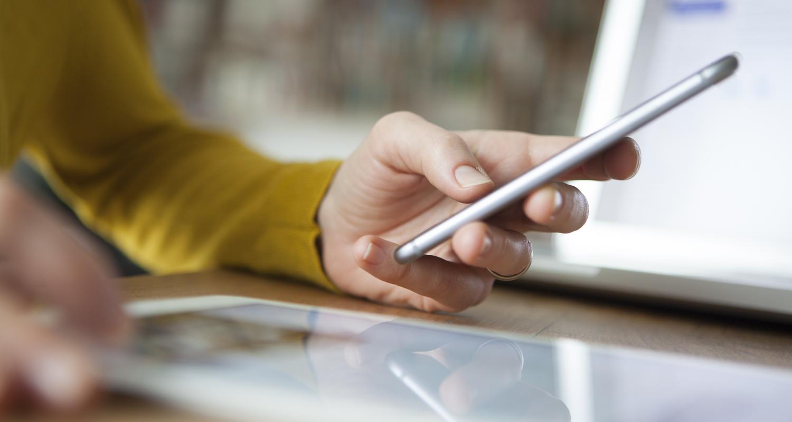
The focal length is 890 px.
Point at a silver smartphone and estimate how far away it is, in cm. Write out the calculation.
Location: (568, 157)
Edge pixels: (397, 260), (736, 58)
Apparent size = √((736 − 397)² + (260 − 58)²) = 395 px
Physical size ≈ 14.0 cm
Depth = focal length × physical size ÷ apparent size = 890 × 14.0 ÷ 395 = 31.5 cm
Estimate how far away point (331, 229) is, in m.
0.451
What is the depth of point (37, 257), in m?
0.243
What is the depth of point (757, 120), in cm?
47.1
